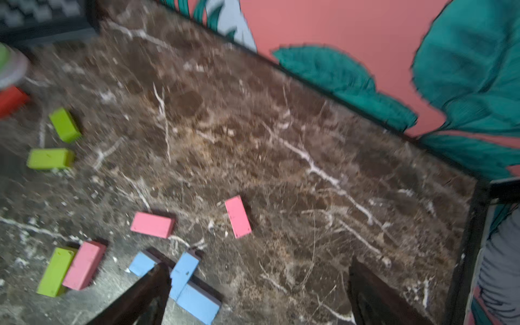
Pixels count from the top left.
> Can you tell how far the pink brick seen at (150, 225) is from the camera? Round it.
About 12 in.
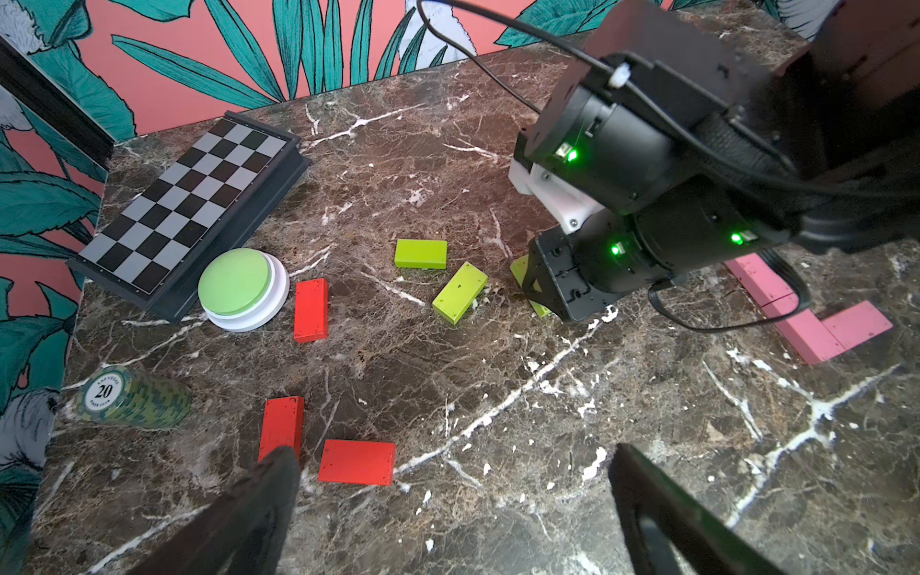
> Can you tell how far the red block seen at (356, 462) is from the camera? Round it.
About 11 in.
